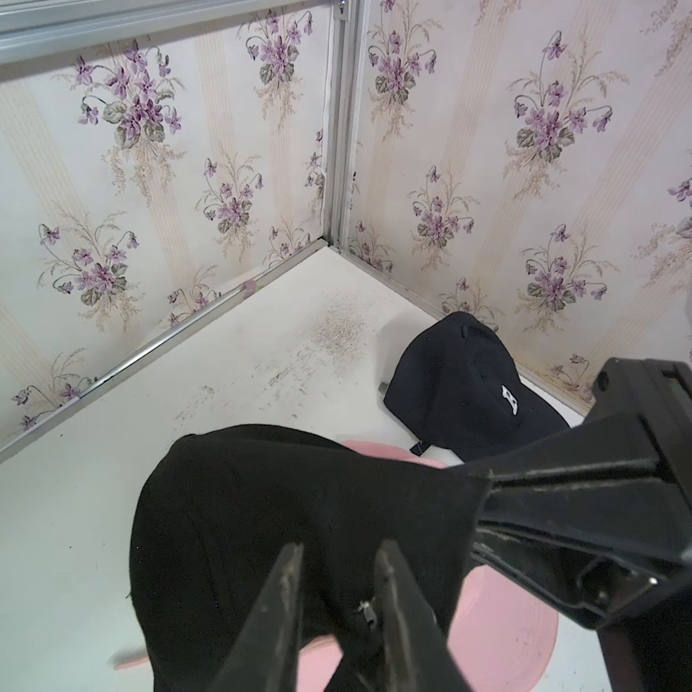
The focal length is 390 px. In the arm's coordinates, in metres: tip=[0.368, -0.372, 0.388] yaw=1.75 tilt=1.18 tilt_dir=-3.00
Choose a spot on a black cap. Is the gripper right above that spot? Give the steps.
Black cap: pixel (461, 399)
Where the gripper would land: (311, 664)
Offset right in the picture ≈ 0.176 m
Offset up in the picture ≈ 0.244 m
Picture right, in the arm's axes = (cos(yaw), sin(yaw)) = (cos(1.75), sin(1.75)) = (-0.178, 0.984)
Picture up, in the arm's axes = (-sin(yaw), cos(yaw)) = (-0.984, -0.178)
Move = offset right × picture right + offset up × picture up = 0.176 × (-0.178, 0.984) + 0.244 × (-0.984, -0.178) = (-0.271, 0.130) m
Target = tip + move = (0.368, -0.372) + (-0.271, 0.130) = (0.097, -0.242) m
Distance to move = √((-0.271)² + 0.130²) = 0.301 m
Lined up (within 0.02 m)? 0.301 ≥ 0.02, so no
